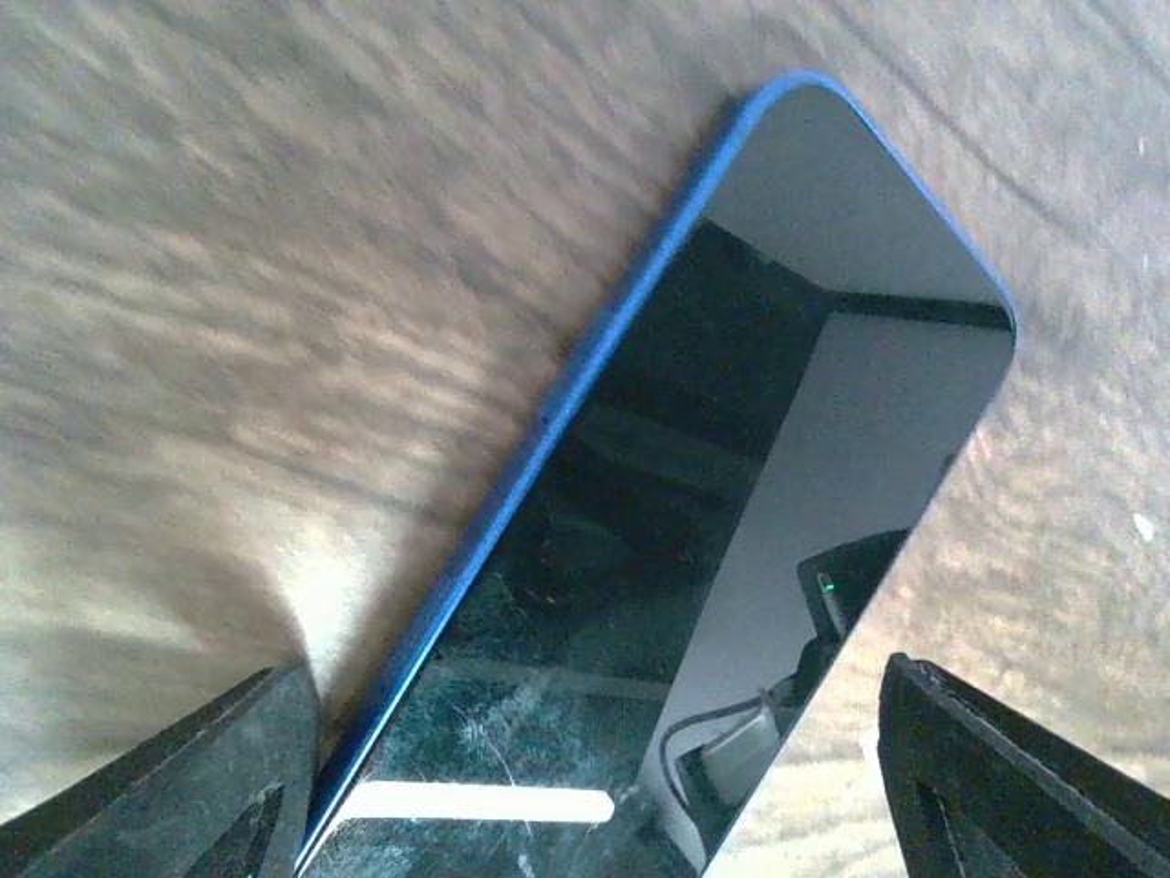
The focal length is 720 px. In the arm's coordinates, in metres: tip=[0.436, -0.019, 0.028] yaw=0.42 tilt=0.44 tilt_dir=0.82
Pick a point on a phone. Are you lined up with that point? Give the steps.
Phone: at (724, 471)
Where the gripper would land: (560, 656)
Gap right in the picture ≈ 0.027 m
Gap up in the picture ≈ 0.025 m
Picture right, in the arm's axes = (cos(yaw), sin(yaw)) = (cos(0.42), sin(0.42)) = (0.913, 0.408)
Picture up, in the arm's axes = (-sin(yaw), cos(yaw)) = (-0.408, 0.913)
Move = gap right × picture right + gap up × picture up = 0.027 × (0.913, 0.408) + 0.025 × (-0.408, 0.913) = (0.014, 0.034) m
Goal = tip + move = (0.436, -0.019) + (0.014, 0.034) = (0.450, 0.015) m
Distance to move = √(0.014² + 0.034²) = 0.037 m
Lined up (within 0.02 m)? 0.037 ≥ 0.02, so no
